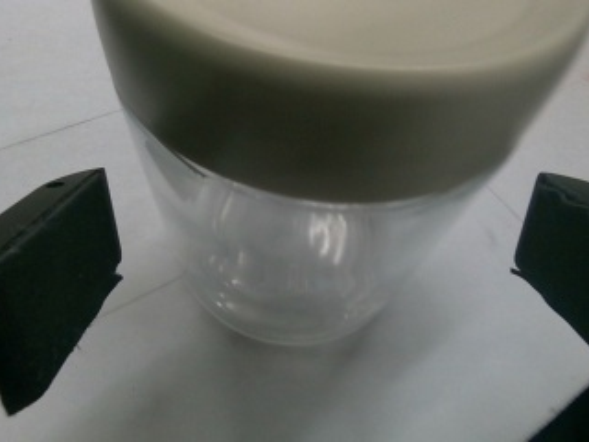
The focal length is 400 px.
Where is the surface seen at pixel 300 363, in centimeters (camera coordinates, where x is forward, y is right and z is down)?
(13.4, 0.2, 4.8)

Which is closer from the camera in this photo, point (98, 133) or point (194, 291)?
point (194, 291)

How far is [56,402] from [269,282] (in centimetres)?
7.6

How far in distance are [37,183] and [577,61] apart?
0.298m

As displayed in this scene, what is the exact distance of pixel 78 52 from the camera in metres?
0.205

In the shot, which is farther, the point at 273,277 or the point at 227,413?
the point at 273,277

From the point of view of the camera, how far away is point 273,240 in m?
0.157

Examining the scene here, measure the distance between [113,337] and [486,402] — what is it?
0.127 m

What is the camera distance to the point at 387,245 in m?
0.161

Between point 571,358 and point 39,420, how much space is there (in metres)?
0.179

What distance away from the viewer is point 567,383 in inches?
5.49

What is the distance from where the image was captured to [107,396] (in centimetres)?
12.3

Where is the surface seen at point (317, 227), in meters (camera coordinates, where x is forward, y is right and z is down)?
(0.162, 0.009, 0.003)

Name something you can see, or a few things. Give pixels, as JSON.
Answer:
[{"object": "jar", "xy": [317, 185]}]

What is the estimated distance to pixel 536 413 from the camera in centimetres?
13.3

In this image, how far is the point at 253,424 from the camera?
0.405 ft

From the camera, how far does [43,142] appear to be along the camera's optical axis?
173mm

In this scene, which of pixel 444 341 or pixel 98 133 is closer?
pixel 444 341
